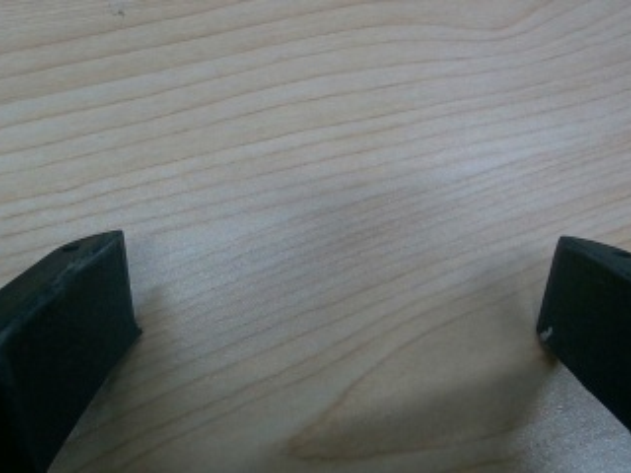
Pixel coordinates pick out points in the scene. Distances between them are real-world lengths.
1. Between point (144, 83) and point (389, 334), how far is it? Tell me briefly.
That's roughly 0.099 metres.
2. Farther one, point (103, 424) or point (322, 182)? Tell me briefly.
It would be point (322, 182).
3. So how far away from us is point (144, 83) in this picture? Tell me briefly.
0.125 metres.
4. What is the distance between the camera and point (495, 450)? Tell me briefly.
Maybe 0.088 metres.
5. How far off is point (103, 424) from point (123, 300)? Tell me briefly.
That's roughly 0.029 metres.
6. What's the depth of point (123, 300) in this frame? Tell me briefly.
Depth: 0.079 metres.
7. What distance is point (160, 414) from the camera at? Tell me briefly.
Somewhere near 0.087 metres.
